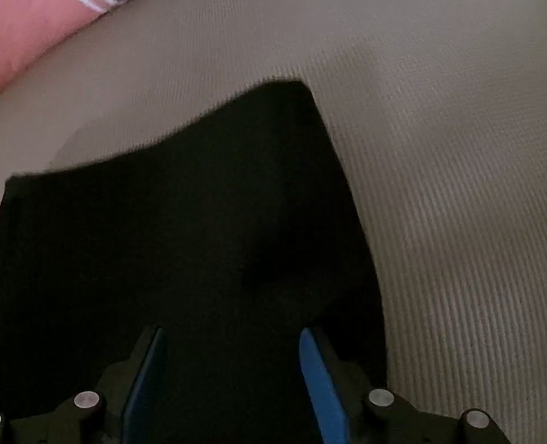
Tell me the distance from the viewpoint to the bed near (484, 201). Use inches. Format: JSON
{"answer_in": 5.1}

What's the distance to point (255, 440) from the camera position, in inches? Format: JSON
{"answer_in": 4.5}

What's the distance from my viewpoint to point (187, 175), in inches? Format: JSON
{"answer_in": 6.9}

